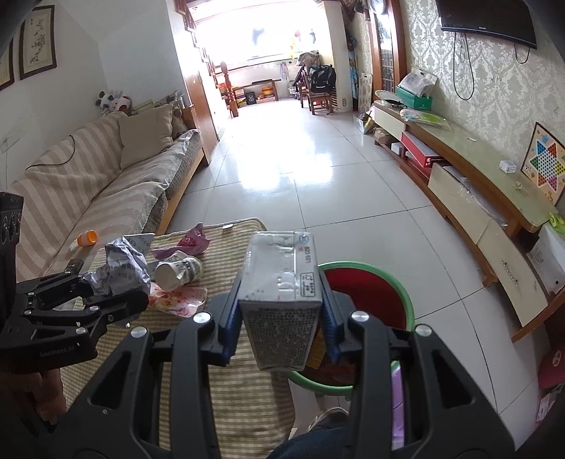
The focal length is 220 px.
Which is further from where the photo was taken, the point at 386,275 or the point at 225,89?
the point at 225,89

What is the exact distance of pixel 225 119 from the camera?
287.1cm

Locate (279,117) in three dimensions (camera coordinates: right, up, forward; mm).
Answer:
(-22, 1470, 2831)

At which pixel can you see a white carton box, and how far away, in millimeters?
[282,283], 95 millimeters

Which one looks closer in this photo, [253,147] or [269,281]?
[269,281]

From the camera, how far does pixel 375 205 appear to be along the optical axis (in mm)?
1142

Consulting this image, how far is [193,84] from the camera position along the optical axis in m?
1.692

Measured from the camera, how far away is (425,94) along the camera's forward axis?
45.56 inches

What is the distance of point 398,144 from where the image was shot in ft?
4.401

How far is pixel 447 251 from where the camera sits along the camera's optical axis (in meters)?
0.809

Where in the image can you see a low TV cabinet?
(477, 176)

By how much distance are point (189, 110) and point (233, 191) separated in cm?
85.1

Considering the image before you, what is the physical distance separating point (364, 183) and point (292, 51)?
11.903ft

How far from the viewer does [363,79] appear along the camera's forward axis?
7.162 ft

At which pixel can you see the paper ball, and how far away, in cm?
[120,264], 12.7 cm

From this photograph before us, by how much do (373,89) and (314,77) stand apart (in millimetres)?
788

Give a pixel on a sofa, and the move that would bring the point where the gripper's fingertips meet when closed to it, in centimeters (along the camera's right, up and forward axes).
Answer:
(106,184), offset (-119.3, 29.1, 98.2)

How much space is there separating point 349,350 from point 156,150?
165.0 centimetres

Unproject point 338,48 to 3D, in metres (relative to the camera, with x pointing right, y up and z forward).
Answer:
(0.733, 2.210, 2.055)

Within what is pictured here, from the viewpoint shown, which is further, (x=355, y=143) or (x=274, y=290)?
(x=355, y=143)

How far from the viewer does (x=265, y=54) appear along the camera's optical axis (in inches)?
128.46
